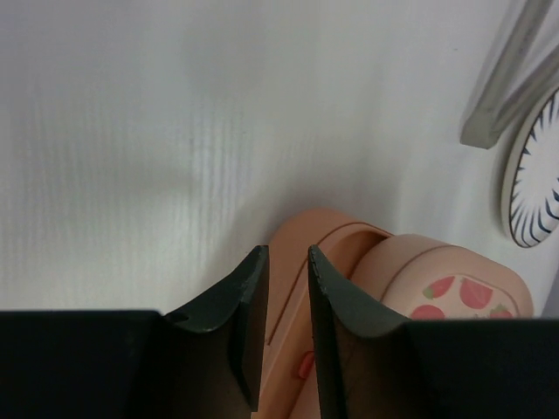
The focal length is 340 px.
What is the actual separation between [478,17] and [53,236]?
1.094 ft

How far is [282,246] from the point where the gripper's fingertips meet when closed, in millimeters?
62

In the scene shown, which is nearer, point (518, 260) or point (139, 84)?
point (139, 84)

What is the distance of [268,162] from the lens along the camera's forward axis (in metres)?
0.207

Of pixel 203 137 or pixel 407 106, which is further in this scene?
pixel 407 106

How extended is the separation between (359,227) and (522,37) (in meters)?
0.239

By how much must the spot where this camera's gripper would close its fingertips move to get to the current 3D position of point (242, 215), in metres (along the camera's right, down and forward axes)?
(-0.026, -0.016, 0.058)

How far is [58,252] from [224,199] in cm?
8.6

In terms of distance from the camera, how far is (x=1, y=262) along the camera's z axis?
5.83 inches

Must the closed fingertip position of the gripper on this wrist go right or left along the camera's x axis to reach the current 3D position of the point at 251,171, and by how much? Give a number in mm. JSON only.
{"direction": "left", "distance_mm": 20}

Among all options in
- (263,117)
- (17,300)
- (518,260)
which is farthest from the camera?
(518,260)

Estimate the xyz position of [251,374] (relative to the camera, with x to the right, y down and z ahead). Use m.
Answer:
(-0.008, 0.040, 0.082)

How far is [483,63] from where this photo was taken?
294 mm

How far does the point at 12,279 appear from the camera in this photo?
152mm

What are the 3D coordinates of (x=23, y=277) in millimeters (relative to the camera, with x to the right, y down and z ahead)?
(-119, 31, 154)

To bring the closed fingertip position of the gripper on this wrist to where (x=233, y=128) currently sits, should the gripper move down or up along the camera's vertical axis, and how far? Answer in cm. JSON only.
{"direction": "up", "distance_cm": 6.4}

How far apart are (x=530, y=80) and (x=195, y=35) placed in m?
0.329

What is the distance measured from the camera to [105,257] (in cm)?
17.2

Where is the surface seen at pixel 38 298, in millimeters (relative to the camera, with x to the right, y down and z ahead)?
(-117, 42, 160)

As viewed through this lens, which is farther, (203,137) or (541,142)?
(541,142)

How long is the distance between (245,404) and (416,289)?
12.1 cm

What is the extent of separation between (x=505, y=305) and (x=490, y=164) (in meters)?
0.212

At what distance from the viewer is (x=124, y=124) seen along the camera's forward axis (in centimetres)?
15.9

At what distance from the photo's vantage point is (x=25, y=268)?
6.05 inches

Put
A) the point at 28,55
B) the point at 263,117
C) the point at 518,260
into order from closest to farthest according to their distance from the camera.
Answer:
the point at 28,55 → the point at 263,117 → the point at 518,260

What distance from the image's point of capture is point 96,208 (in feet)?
0.533

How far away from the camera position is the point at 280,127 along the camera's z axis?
204 mm
